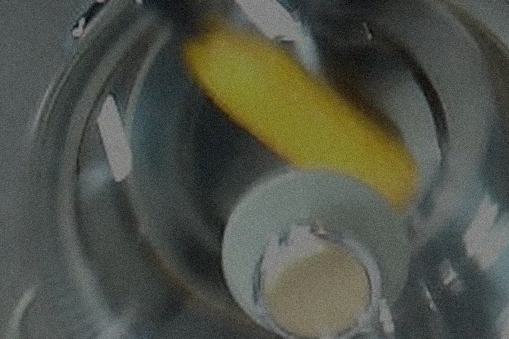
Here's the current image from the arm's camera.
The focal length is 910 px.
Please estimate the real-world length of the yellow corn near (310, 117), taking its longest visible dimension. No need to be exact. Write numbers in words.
Five inches

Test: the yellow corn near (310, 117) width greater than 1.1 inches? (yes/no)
Yes

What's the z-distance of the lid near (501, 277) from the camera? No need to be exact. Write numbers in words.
Sixteen inches

